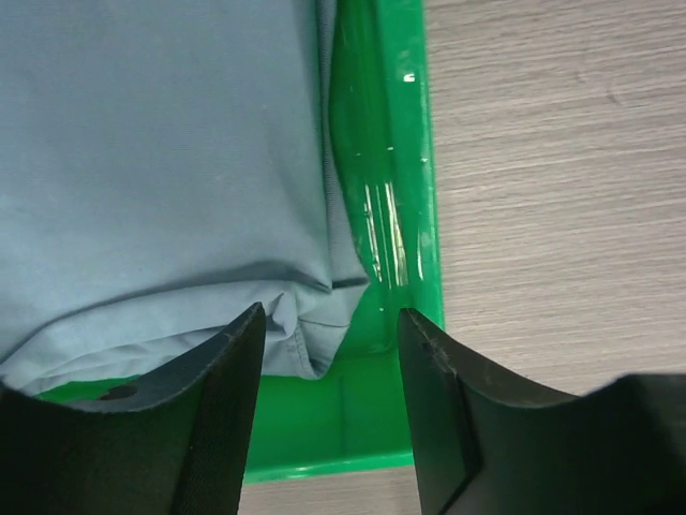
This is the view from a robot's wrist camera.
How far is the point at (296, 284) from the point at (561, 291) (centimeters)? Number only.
14.2

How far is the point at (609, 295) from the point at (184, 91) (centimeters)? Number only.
23.1

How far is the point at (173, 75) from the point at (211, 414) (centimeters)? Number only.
12.7

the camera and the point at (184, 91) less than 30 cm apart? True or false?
True

